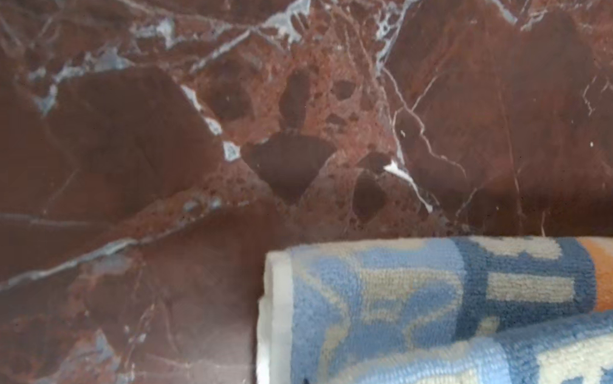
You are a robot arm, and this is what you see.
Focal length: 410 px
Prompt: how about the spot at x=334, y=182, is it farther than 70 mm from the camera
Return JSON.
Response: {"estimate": true}

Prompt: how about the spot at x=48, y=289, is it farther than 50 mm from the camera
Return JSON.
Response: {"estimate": true}

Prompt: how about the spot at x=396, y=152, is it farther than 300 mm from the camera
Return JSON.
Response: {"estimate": false}

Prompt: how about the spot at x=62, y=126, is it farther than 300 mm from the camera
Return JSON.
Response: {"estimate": false}

